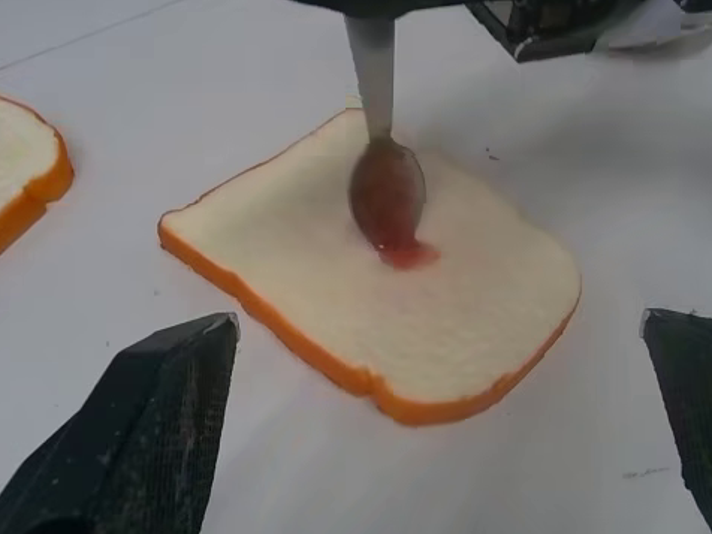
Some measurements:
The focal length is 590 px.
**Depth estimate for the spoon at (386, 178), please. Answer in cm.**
19.9 centimetres

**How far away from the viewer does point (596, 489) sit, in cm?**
17.8 centimetres

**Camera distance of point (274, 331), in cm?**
21.7 centimetres

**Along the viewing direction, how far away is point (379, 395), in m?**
0.197 metres

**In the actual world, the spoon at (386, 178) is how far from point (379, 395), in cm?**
7.3 centimetres

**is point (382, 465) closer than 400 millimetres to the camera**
yes

